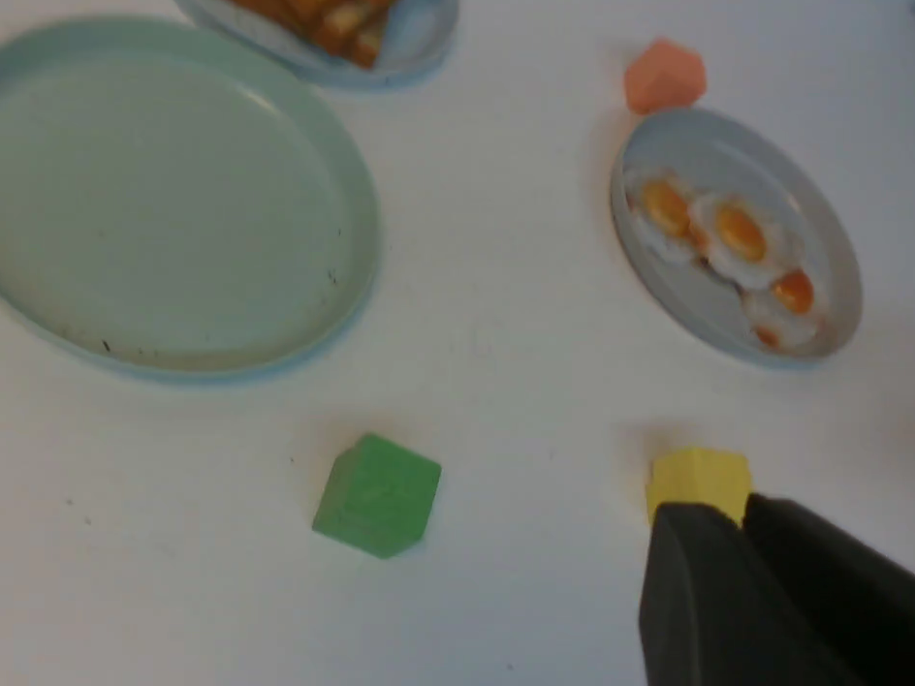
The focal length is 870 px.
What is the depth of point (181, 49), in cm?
41.5
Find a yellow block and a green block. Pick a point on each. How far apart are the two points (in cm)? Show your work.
Yellow block: at (699, 477), depth ≈ 40.1 cm
Green block: at (375, 494), depth ≈ 32.2 cm
Gap across the image ≈ 14.7 cm
Depth gap = 40.1 − 32.2 = 7.9 cm
Total distance = √(gap across the image² + depth gap²) = √(14.7² + 7.9²) = 16.7 cm
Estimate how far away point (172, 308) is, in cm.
36.0
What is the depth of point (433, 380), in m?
0.404
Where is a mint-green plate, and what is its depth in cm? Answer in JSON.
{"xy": [152, 201], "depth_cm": 37.9}
